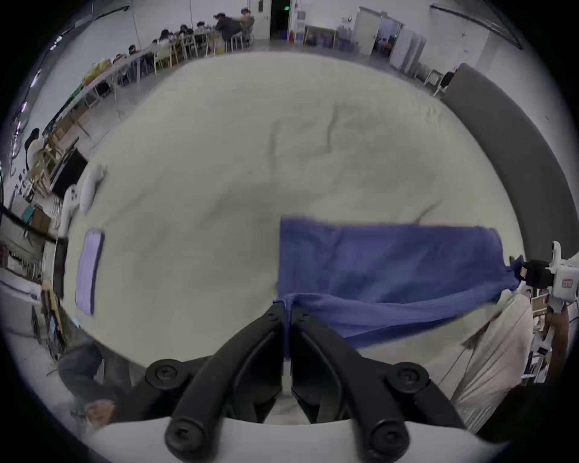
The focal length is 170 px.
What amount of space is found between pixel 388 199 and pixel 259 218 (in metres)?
0.220

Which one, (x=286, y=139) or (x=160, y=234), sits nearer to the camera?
(x=160, y=234)

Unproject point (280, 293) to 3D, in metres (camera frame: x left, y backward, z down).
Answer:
(0.012, -0.217, 0.081)

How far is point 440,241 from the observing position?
224mm

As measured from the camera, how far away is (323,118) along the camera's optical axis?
1.122ft

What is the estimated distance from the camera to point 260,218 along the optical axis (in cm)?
23.9

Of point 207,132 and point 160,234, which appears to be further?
point 207,132

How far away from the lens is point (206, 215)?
23.3 cm

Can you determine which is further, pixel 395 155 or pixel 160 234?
pixel 395 155

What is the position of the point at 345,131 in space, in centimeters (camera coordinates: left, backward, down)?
(-12.5, -32.8, -22.4)

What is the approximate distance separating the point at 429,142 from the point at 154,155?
76.0 cm

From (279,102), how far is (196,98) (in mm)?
280

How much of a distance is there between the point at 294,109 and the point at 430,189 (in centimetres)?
37.1

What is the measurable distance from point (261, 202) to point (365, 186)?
178mm

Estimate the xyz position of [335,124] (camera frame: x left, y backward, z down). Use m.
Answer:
(-0.106, -0.336, -0.247)

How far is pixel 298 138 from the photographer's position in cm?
30.5

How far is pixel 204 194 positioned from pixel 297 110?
0.989 feet

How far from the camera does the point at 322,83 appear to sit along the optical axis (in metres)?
0.443

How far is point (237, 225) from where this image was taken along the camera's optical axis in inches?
9.18

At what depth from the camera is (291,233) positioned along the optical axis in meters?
0.240

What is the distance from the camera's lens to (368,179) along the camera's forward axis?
0.912 feet
